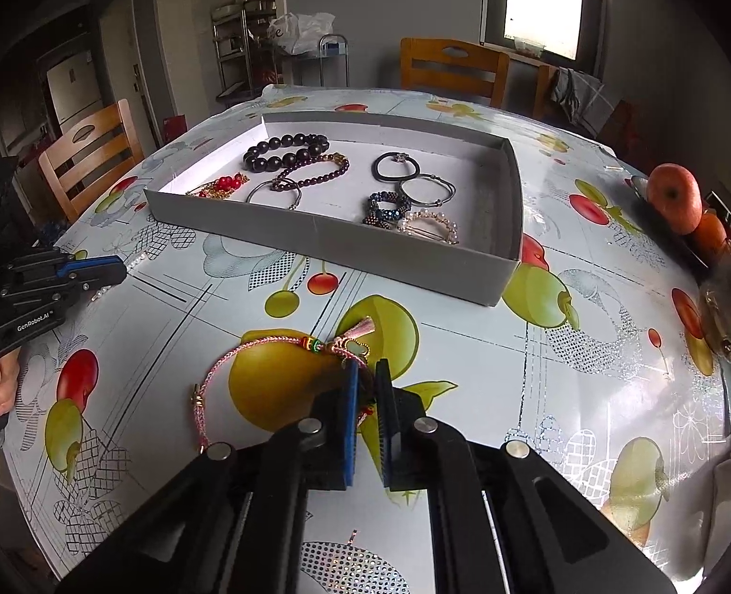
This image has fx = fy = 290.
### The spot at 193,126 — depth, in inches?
70.9 in

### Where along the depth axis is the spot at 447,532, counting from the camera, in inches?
1.6 in

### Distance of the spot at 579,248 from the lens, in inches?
7.6 in

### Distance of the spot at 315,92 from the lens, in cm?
51.7 cm

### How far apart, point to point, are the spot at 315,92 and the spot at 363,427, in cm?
65.0 cm

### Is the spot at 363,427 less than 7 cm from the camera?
nope

